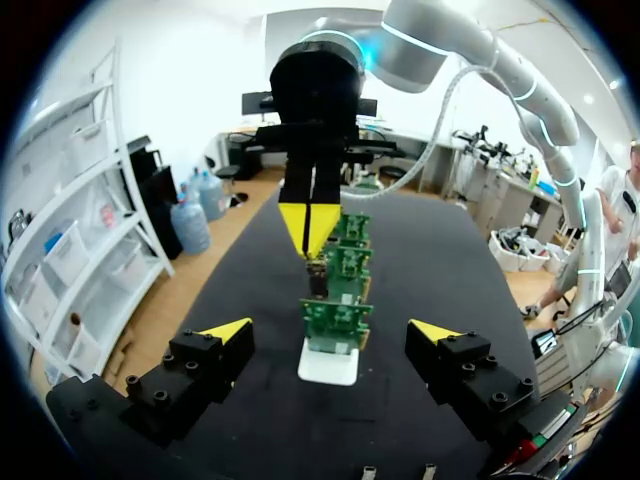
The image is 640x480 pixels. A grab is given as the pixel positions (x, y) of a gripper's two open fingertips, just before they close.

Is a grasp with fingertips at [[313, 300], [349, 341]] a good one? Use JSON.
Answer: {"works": true}

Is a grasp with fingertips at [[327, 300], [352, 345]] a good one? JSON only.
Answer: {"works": true}

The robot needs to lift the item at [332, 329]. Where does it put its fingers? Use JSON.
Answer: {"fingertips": [[290, 316], [377, 324]]}

